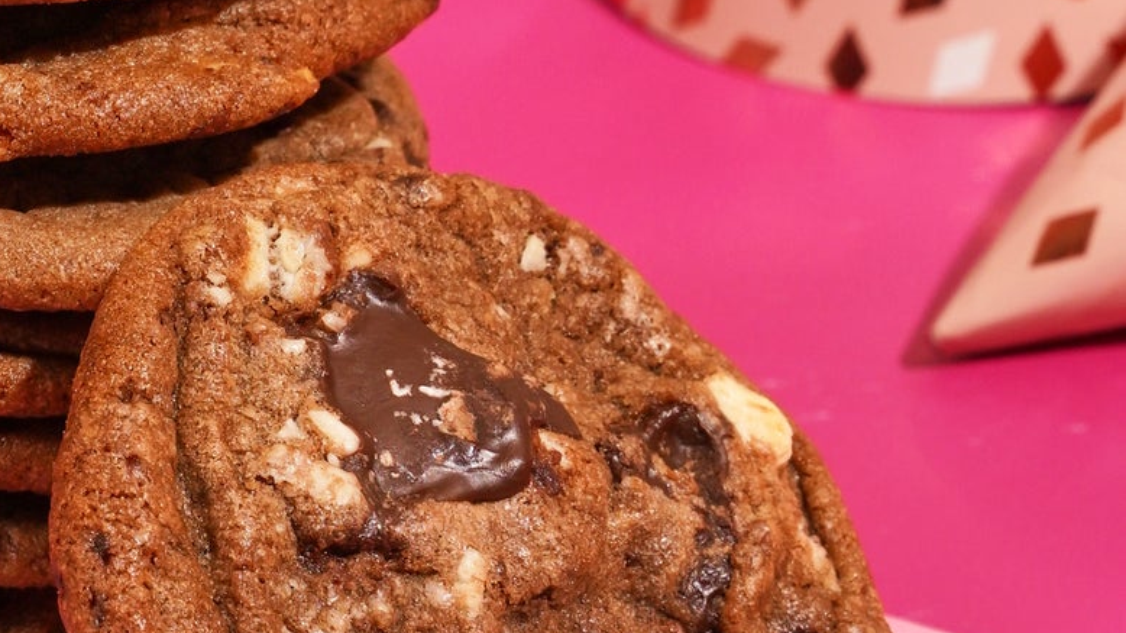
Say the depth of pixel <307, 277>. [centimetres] approximately 43.0 cm
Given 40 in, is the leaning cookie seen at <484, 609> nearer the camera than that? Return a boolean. true
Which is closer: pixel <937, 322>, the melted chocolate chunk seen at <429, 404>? the melted chocolate chunk seen at <429, 404>
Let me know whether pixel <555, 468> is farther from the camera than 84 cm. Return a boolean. false
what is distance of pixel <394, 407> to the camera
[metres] approximately 0.424 m
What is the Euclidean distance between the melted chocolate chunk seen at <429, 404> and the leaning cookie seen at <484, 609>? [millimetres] approximately 19 mm
